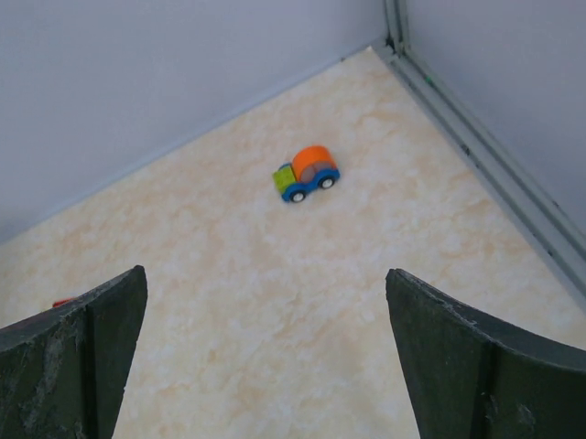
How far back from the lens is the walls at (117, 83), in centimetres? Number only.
65.9
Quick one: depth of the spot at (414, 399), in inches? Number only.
4.8
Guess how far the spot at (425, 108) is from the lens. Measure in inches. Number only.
24.8
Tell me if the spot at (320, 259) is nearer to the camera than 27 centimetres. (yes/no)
No
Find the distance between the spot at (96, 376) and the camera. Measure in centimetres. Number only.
10.3
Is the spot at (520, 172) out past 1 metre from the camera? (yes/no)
No
